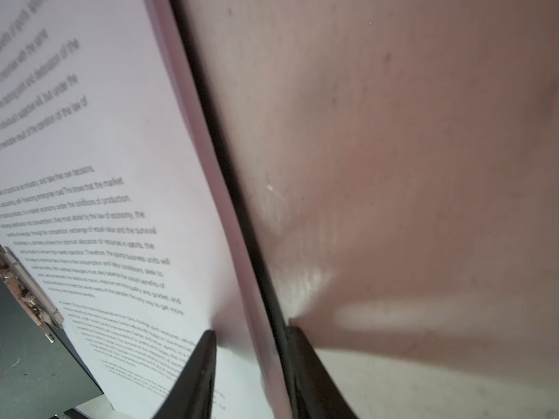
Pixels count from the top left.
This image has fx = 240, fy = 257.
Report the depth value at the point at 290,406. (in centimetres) Depth: 11.0 centimetres.
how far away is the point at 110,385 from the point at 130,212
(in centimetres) Best guess: 21.5 centimetres.
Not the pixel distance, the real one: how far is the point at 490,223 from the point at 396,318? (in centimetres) Looks like 3.7 centimetres.
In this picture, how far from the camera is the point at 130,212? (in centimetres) About 8.4 centimetres from the camera.
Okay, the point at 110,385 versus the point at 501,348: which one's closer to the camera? Looks like the point at 501,348.
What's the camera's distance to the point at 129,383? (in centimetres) Somewhere near 17.4 centimetres.
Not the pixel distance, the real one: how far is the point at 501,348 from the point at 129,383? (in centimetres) I'd say 22.7 centimetres.
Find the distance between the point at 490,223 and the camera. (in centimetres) It's roughly 5.8 centimetres from the lens.
